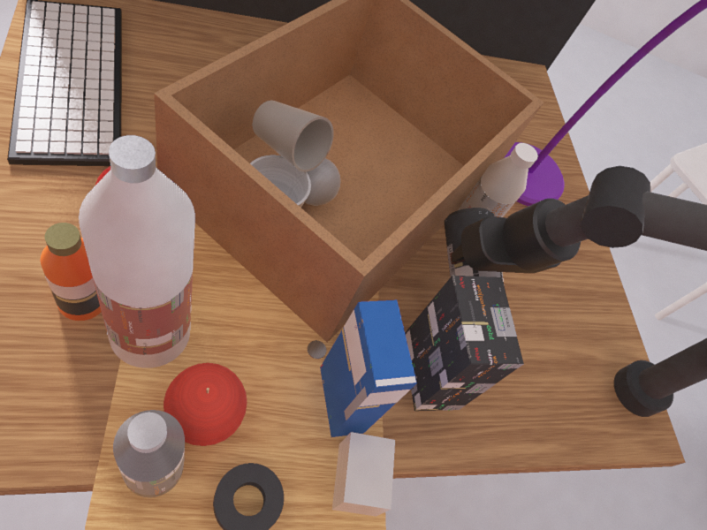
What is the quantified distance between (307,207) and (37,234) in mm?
335

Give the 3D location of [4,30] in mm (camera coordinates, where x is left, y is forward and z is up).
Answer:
(1234, 2037, 830)

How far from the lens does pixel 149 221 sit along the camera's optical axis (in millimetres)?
430

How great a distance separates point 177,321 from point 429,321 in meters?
0.28

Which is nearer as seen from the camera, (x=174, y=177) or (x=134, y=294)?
(x=134, y=294)

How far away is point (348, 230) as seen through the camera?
31.37 inches

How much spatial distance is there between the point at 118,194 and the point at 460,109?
0.58 meters

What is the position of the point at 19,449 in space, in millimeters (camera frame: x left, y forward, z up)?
(329, 566, -181)

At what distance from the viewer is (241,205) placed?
638 millimetres

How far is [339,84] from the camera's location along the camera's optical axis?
0.94m

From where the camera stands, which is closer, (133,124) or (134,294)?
(134,294)

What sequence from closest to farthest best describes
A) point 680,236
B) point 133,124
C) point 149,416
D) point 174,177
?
point 149,416
point 680,236
point 174,177
point 133,124

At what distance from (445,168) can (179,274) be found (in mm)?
530

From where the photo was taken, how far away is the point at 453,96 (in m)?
0.85

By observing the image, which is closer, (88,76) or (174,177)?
(174,177)

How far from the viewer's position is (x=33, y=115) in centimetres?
74.3

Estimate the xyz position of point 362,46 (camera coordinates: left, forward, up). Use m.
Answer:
(-0.015, 0.904, 0.343)

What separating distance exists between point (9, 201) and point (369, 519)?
1.840ft

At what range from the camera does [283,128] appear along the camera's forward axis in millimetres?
684

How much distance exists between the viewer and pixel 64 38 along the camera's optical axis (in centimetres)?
82.2

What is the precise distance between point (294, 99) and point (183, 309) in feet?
1.39

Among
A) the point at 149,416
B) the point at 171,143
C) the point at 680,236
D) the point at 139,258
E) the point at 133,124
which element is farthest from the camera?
the point at 133,124

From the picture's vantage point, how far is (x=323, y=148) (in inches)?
28.77
